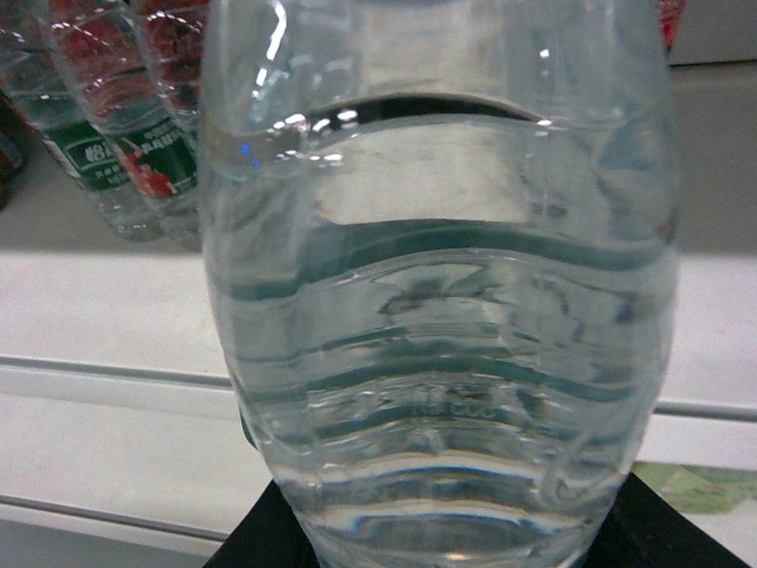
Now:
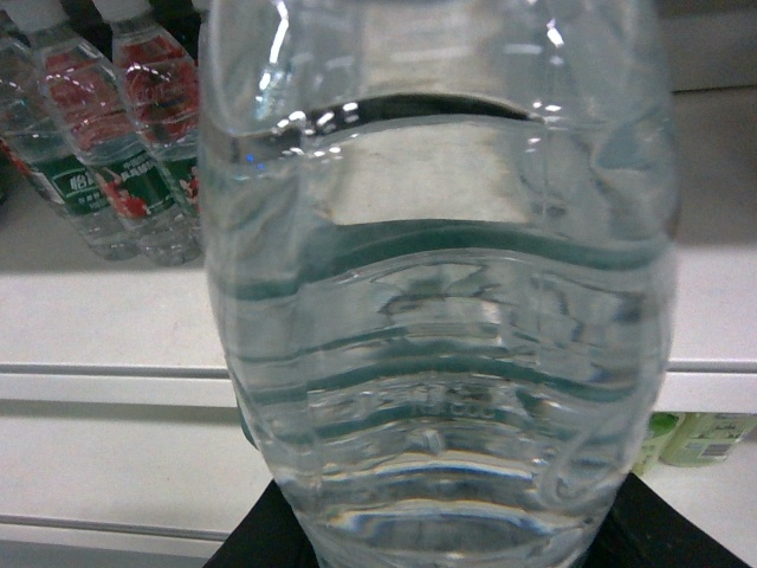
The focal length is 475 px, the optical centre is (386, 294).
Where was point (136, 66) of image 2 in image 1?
[159, 14]
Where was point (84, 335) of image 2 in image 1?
[104, 327]
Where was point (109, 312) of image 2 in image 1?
[131, 302]
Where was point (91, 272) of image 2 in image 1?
[113, 254]
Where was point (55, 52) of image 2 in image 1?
out of view
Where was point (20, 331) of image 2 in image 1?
[36, 319]
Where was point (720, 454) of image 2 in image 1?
out of view
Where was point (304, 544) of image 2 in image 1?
on the gripper
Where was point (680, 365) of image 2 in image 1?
out of view
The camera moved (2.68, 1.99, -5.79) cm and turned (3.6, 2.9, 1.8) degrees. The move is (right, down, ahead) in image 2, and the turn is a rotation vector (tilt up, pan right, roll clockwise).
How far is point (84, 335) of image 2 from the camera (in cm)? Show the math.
Same point in image 1: (104, 327)
Lens distortion: small
Corrected for the turn = (104, 327) rotated by (-3.6, -2.9, -1.8) degrees = (70, 368)
Shift in y = 368 - 335 = 33 px
Pixels from centre = 368 - 294 = 74 px
Depth = (focal length · move down - pixels from centre · move ahead) / shift = (475 · 1.99 - 74 · (-5.79)) / 33 = (945.25 - (-428.46)) / 33 = 1373.71 / 33 = 41.6 cm
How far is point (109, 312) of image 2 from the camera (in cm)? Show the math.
Same point in image 1: (131, 302)
Lens distortion: small
Corrected for the turn = (131, 302) rotated by (-3.6, -2.9, -1.8) degrees = (99, 341)
Shift in y = 341 - 312 = 29 px
Pixels from centre = 341 - 294 = 47 px
Depth = (focal length · move down - pixels from centre · move ahead) / shift = (475 · 1.99 - 47 · (-5.79)) / 29 = (945.25 - (-272.13)) / 29 = 1217.38 / 29 = 42.0 cm
